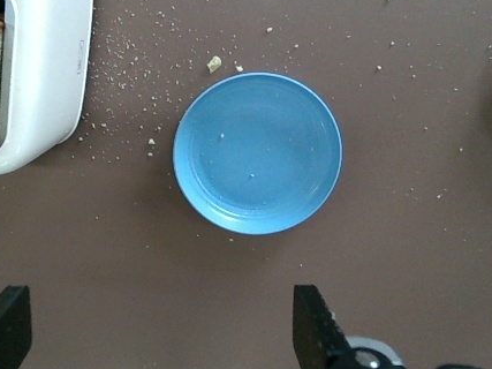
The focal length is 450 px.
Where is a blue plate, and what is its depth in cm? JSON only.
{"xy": [258, 141], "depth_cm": 54.1}
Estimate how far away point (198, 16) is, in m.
0.518
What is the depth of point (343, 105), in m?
0.533
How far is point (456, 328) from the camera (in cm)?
59.0
